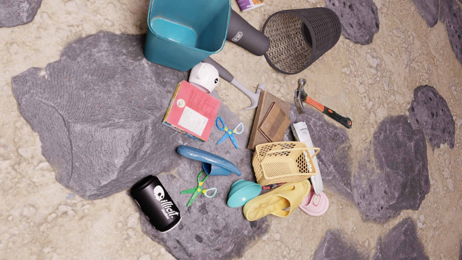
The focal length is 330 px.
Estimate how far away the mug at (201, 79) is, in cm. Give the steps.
Edges: (191, 68), (218, 84)
Real size ≈ 9.3 cm
Size in pixels = √((218 - 191)² + (84 - 68)²) = 31 px
Distance = focal length × real size / size in pixels = 330 × 9.3 / 31 = 99.0 cm
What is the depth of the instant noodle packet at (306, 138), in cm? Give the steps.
Edges: (297, 122), (322, 191)
Real size ≈ 26.6 cm
Size in pixels = √((322 - 297)² + (191 - 122)²) = 73 px
Distance = focal length × real size / size in pixels = 330 × 26.6 / 73 = 120.2 cm
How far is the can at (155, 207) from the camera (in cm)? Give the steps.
Edges: (139, 180), (173, 228)
Real size ≈ 16.0 cm
Size in pixels = √((173 - 139)² + (228 - 180)²) = 59 px
Distance = focal length × real size / size in pixels = 330 × 16.0 / 59 = 89.5 cm
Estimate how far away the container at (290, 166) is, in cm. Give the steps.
Edges: (252, 159), (319, 151)
Real size ≈ 21.6 cm
Size in pixels = √((319 - 252)² + (159 - 151)²) = 67 px
Distance = focal length × real size / size in pixels = 330 × 21.6 / 67 = 106.4 cm
